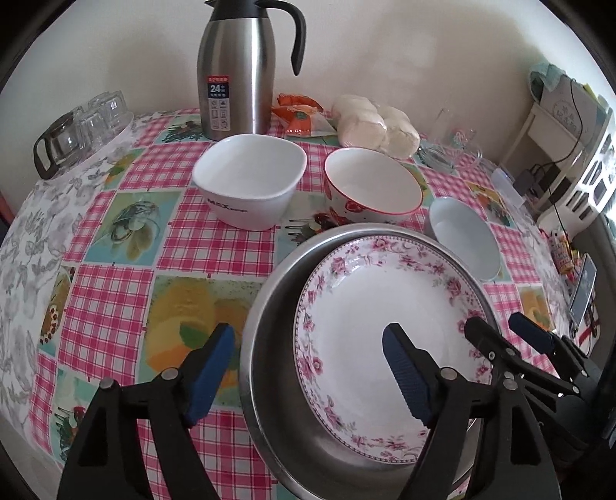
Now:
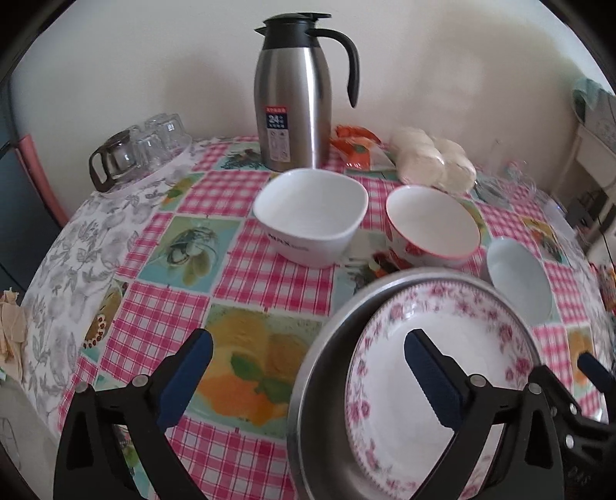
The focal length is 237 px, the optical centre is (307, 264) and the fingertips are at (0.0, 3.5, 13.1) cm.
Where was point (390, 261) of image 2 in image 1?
[331, 220]
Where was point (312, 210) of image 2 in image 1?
[250, 173]
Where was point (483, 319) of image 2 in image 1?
[429, 273]
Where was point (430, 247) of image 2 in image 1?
[370, 204]
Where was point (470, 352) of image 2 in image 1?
[419, 306]
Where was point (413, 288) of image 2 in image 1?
[354, 242]
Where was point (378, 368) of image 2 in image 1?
[325, 323]
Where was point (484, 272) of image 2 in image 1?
[427, 229]
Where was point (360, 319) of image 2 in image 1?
[300, 274]
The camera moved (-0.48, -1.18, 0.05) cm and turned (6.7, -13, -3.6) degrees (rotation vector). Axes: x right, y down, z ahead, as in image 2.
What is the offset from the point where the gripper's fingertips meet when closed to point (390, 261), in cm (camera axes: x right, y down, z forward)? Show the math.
In image 1: (331, 220)
Lens distortion: small
Without the rotation = (331, 220) rotated by (-6.7, 13, 3.6) degrees = (389, 250)
Parallax in y = 250 - 261 = -11 px
Pixels from centre = 250 - 264 = -14 px
Depth = (focal length * move down - pixels from centre * move ahead) / parallax = (237 * (-1.18) - (-14) * 0.05) / (-11) = (-279.66 - (-0.7)) / (-11) = -278.96 / (-11) = 25.4 cm
Right of the camera ~ 9.4 cm
Down from the camera ~ -0.3 cm
From the fingertips = (right, down, depth) - fingertips = (9.4, -0.3, 25.4) - (0.0, 3.5, 13.1) = (9.4, -3.8, 12.3) cm
Would closing now pinch that exact spot? no
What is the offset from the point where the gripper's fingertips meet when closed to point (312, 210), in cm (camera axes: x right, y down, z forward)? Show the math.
In image 1: (250, 173)
Lens distortion: small
Without the rotation = (250, 173) rotated by (-6.7, 13, 3.6) degrees = (310, 204)
Parallax in y = 204 - 210 = -6 px, too small to triangulate
Depth by eye ~ 29.6 cm
Right of the camera ~ 0.7 cm
Down from the camera ~ -6.9 cm
From the fingertips = (right, down, depth) - fingertips = (0.7, -6.9, 29.6) - (0.0, 3.5, 13.1) = (0.7, -10.4, 16.5) cm
Would closing now pinch that exact spot? no
